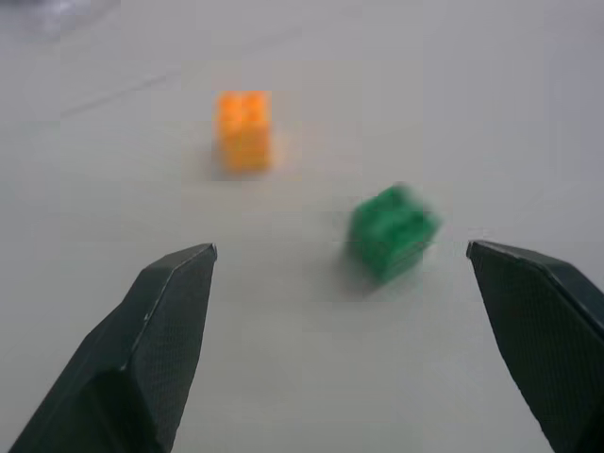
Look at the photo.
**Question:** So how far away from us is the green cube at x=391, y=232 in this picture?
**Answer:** 167mm

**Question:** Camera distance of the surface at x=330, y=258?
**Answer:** 203mm

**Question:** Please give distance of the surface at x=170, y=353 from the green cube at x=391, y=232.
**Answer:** 120mm

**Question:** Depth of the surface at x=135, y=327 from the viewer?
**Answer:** 60mm

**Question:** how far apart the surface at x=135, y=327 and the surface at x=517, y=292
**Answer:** 75mm

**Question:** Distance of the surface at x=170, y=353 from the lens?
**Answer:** 68mm

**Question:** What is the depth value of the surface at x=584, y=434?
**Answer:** 60mm

